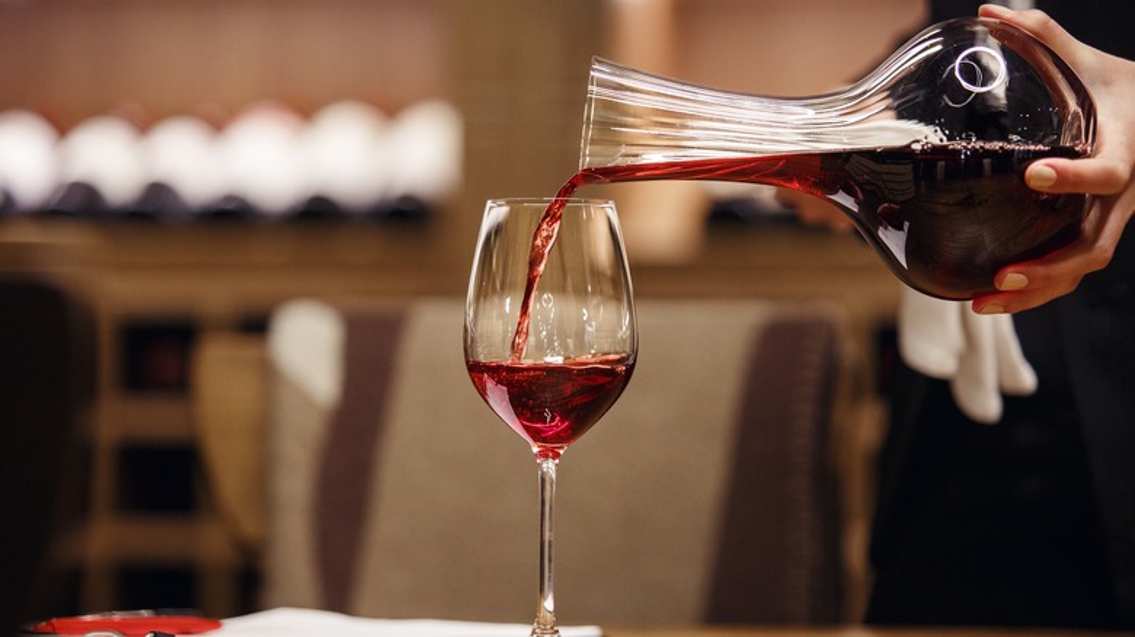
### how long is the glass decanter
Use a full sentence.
In the real world, the longest dimension of the glass decanter is about 26.1 cm.

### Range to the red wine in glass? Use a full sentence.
The distance between the camera and the red wine in glass comes out to 115.1 cm.

